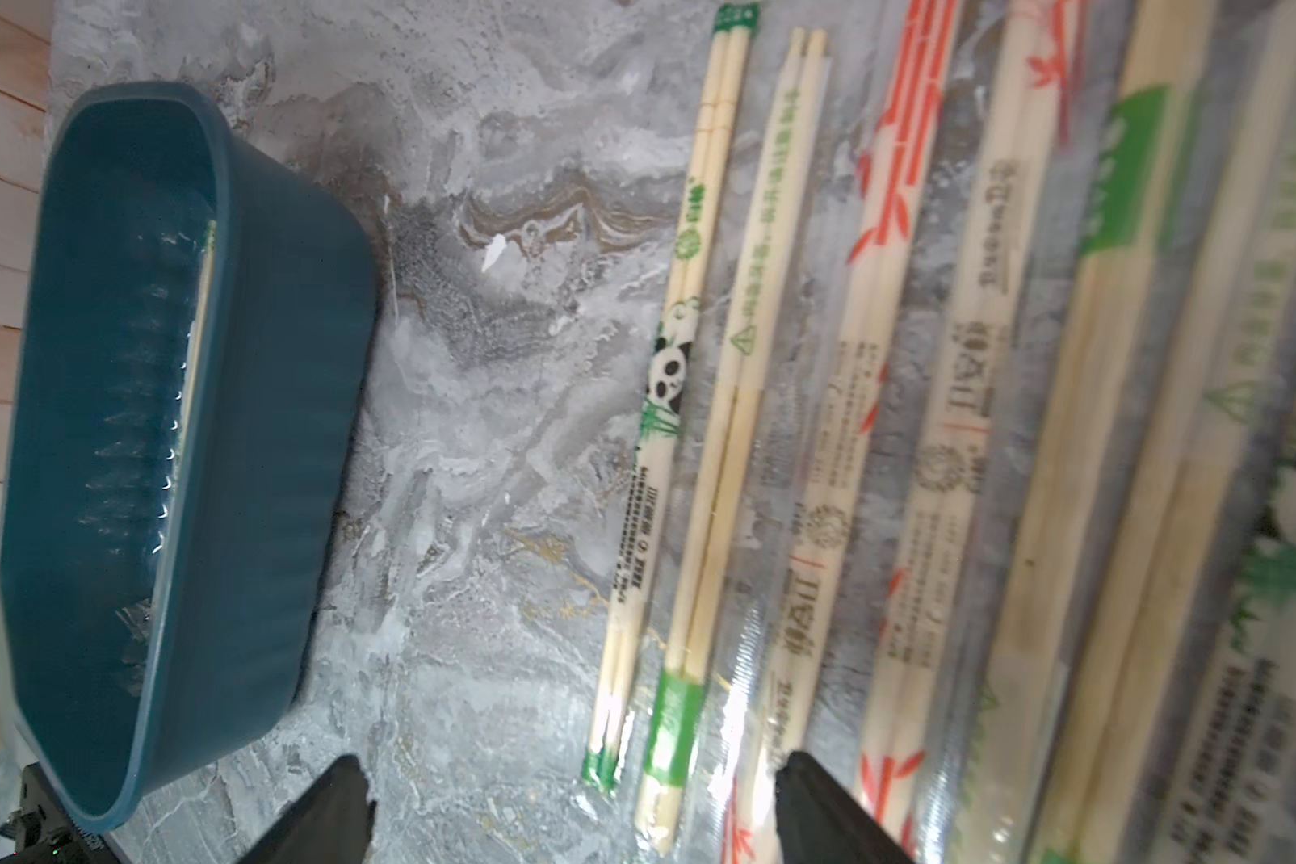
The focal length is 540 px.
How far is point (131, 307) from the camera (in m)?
0.26
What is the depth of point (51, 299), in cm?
23.8
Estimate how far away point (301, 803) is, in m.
0.08
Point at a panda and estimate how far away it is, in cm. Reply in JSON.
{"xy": [669, 361], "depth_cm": 14.7}
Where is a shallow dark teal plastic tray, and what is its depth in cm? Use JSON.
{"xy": [185, 688], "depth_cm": 17.8}
